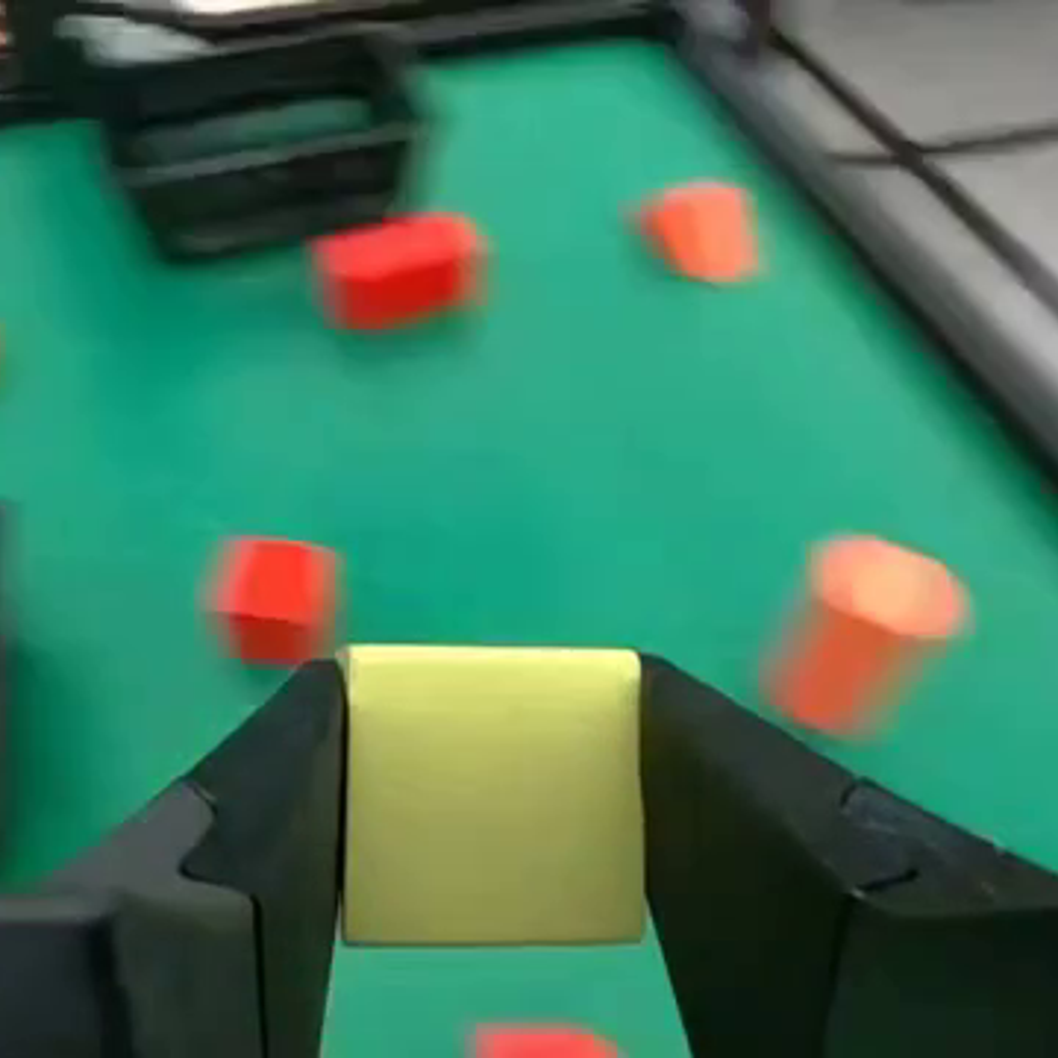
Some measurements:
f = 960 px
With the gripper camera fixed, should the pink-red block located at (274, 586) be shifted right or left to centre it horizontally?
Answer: Right.
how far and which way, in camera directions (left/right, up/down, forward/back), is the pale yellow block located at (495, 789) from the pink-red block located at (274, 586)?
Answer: 5 cm to the right, then 1 cm down, then 20 cm back.
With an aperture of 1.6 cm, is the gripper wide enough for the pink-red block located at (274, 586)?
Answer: No.
